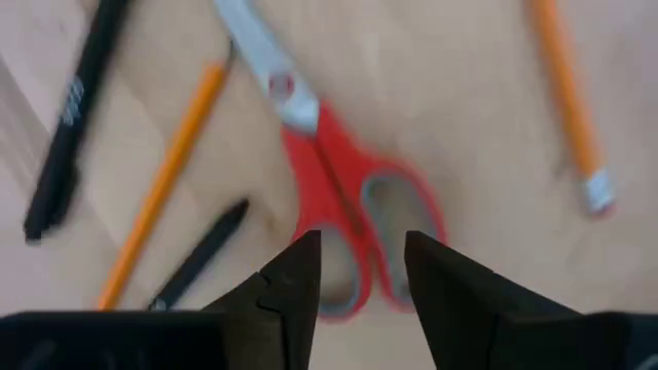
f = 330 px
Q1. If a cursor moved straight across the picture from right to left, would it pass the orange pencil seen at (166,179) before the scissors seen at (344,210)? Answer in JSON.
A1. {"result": "no"}

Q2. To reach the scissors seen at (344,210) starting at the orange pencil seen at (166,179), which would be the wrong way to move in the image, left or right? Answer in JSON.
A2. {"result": "left"}

